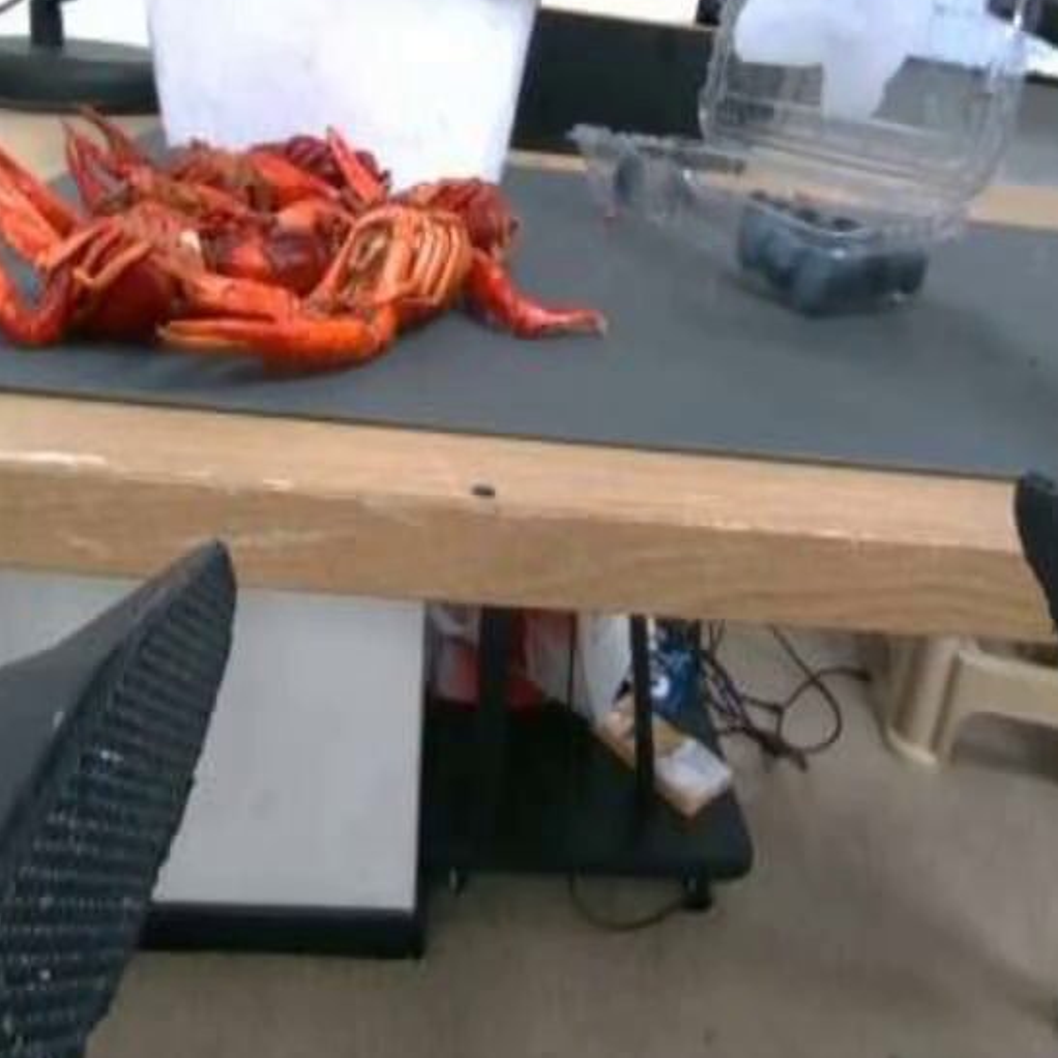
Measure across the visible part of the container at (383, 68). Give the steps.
True span ≈ 18.8 cm
Opposite edges: (151, 47), (518, 81)
Span in the image = √((518 − 151)² + (81 − 47)²) = 369 px
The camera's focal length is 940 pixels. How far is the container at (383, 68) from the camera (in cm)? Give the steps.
Depth = focal length × true span ÷ span in the image = 940 × 18.8 ÷ 369 = 47.9 cm
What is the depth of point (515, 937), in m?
1.17
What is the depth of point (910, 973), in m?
1.19
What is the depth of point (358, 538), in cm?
23.3
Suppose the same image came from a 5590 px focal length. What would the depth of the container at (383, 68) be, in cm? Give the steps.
Depth = focal length × true span ÷ span in the image = 5590 × 18.8 ÷ 369 = 284.8 cm
